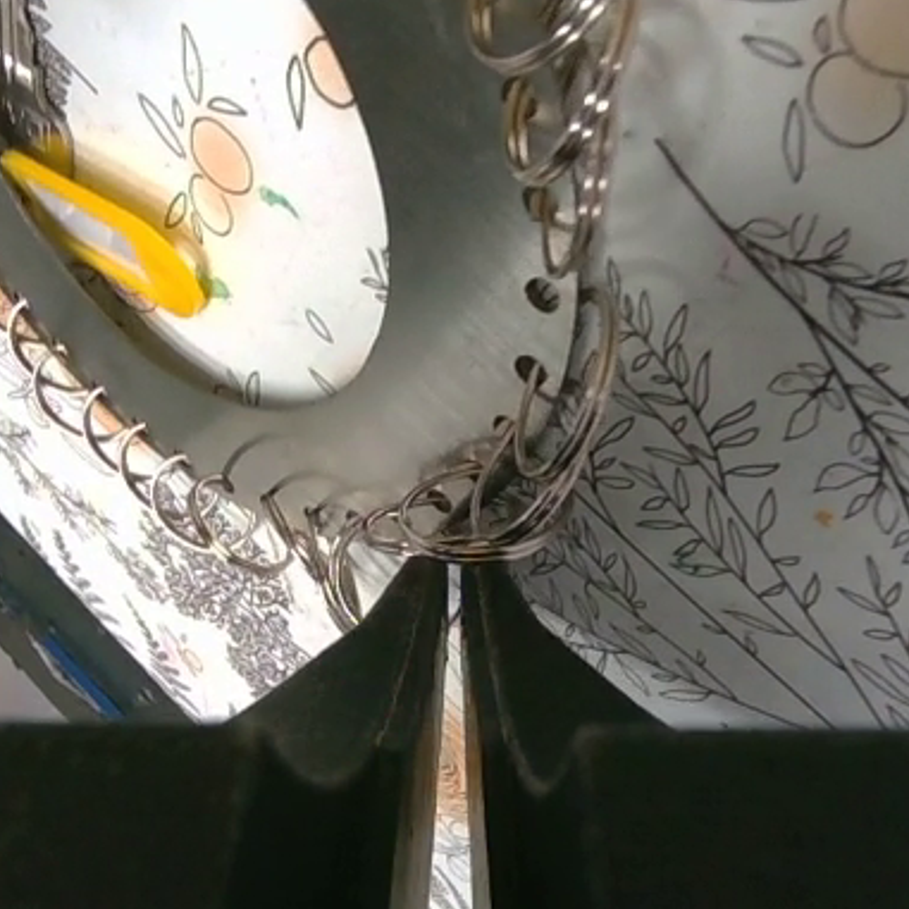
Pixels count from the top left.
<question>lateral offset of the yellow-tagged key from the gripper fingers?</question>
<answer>2.4 inches to the left</answer>
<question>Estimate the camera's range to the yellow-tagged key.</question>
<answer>around 6.4 inches</answer>
